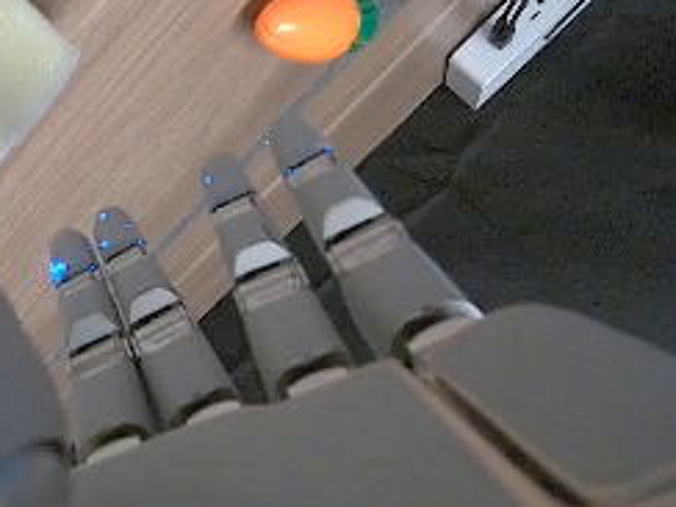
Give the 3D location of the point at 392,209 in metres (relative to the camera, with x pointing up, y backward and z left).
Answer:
(0.043, -0.712, -0.048)

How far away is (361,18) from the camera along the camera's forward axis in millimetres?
359

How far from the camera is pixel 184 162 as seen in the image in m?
0.389

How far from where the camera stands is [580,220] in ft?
2.202

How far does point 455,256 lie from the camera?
69.9 centimetres

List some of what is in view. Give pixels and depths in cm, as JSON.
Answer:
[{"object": "white power strip", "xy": [533, 18], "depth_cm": 62.0}, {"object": "carrot", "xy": [306, 18], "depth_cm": 32.1}]

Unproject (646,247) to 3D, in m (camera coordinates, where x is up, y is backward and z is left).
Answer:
(0.003, -0.657, -0.251)

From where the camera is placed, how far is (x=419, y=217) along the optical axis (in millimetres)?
709

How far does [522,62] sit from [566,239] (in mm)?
156

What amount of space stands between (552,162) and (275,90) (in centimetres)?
35.3

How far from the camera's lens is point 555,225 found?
677mm

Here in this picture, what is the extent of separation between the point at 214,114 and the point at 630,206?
0.428 meters

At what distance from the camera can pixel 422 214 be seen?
2.324 feet

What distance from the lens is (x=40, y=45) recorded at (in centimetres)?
18.5

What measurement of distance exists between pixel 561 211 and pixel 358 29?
1.249 feet
